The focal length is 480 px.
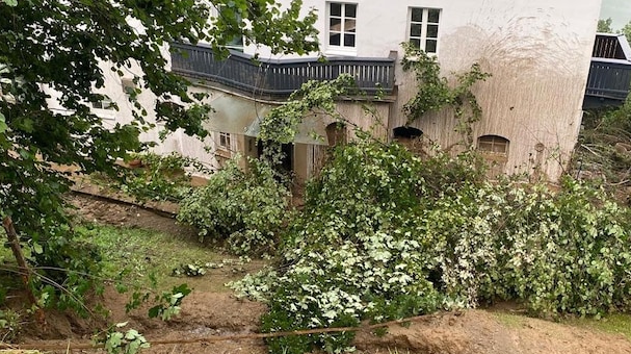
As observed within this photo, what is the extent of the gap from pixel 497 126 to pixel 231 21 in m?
10.7

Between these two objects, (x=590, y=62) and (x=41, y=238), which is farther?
(x=590, y=62)

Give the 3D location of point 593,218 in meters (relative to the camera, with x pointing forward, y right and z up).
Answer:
(6.70, 3.92, -0.58)

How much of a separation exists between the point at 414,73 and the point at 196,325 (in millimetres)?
9243

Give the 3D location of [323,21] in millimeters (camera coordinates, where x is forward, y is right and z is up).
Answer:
(12807, 227, 4198)

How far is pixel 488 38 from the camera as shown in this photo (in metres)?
12.1

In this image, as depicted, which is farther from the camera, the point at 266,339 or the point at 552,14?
the point at 552,14

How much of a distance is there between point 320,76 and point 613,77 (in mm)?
7305

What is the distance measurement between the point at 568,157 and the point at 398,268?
8.61 m

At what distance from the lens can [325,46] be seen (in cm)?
1309

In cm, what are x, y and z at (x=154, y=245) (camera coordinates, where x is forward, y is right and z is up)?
(1019, -340, -143)

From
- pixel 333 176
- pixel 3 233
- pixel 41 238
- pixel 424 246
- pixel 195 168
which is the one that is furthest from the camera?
pixel 195 168

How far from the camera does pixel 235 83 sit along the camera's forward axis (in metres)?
12.6

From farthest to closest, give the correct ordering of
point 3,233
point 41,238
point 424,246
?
point 424,246 → point 3,233 → point 41,238

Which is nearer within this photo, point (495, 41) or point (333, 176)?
point (333, 176)

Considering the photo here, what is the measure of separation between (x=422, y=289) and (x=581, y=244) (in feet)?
8.38

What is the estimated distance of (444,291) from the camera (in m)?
6.90

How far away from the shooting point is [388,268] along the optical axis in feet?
21.7

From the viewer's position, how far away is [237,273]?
28.0 feet

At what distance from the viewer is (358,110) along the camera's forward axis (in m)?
12.8

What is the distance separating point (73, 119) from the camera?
4386 millimetres

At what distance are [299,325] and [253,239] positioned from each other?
434 cm

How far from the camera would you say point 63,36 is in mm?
4645
